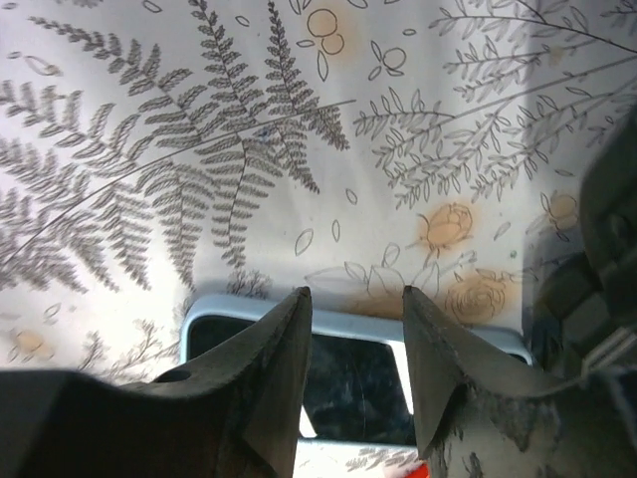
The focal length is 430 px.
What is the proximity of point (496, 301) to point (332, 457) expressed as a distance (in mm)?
128

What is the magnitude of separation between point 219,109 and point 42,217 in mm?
79

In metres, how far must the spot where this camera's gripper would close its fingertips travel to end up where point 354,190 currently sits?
0.038

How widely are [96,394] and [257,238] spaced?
0.131m

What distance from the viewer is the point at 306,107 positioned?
0.466 ft

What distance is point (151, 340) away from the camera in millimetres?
193

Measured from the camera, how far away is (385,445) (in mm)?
211

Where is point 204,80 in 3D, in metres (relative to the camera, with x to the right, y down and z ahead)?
(-0.035, -0.050, 0.139)

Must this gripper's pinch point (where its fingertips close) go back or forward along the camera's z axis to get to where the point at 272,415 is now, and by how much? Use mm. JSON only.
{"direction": "back", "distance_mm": 63}

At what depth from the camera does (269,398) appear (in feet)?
0.273

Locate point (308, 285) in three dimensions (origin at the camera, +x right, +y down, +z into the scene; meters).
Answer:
(-0.004, 0.019, 0.177)

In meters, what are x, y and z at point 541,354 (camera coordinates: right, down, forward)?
(0.091, 0.047, 0.167)

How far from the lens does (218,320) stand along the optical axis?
0.567 ft

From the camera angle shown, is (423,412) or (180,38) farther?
(180,38)

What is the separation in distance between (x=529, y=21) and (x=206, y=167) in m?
0.115

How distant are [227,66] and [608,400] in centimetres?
13.5

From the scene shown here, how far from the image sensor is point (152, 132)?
0.486ft

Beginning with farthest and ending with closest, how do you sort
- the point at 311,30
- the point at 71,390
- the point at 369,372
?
the point at 369,372
the point at 311,30
the point at 71,390

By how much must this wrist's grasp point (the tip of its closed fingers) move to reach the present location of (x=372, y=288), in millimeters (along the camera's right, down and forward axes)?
(10, 0, 29)

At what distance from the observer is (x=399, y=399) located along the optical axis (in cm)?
19.4

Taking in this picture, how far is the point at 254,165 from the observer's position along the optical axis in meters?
0.153

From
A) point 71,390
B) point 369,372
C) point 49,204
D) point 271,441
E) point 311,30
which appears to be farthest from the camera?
point 369,372

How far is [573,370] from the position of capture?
0.138m

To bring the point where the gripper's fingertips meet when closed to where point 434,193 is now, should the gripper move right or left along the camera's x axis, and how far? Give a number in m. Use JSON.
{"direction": "right", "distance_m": 0.030}

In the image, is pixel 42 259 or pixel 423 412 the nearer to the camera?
pixel 423 412

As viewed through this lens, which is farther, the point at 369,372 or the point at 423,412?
the point at 369,372

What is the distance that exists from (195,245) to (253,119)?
0.055 m
